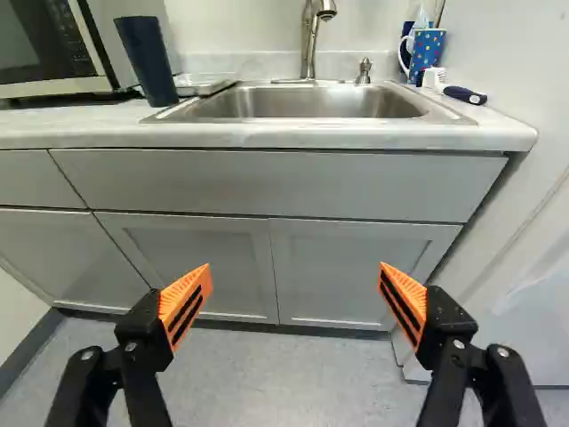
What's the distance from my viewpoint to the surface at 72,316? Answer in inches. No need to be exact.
37 in.
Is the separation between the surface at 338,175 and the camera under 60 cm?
Yes.
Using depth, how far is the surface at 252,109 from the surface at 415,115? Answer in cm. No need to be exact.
55 cm.
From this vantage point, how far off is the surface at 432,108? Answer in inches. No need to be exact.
17 in.
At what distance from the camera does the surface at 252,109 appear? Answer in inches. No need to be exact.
31 in.
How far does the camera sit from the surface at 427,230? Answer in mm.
491 mm.
